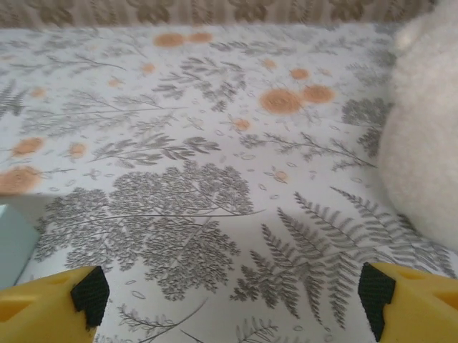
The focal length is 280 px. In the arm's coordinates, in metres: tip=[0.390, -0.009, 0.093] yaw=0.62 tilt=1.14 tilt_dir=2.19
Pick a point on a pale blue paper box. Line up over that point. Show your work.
Pale blue paper box: pixel (19, 237)
Spot straight below the gripper: (235, 329)
Error right in the image: about -0.132 m
Error up in the image: about 0.049 m
Image right, in the arm's axes = (cos(yaw), sin(yaw)) = (cos(0.62), sin(0.62)) = (0.814, 0.581)
Image up, in the arm's axes = (-sin(yaw), cos(yaw)) = (-0.581, 0.814)
Move = error right * image right + error up * image up = -0.132 * (0.814, 0.581) + 0.049 * (-0.581, 0.814) = (-0.136, -0.037) m
Goal = tip + move = (0.390, -0.009) + (-0.136, -0.037) = (0.254, -0.046) m
Distance to move = sqrt((-0.136)^2 + (-0.037)^2) = 0.141 m
Lined up to begin with (within 0.02 m)? 0.141 >= 0.02, so no
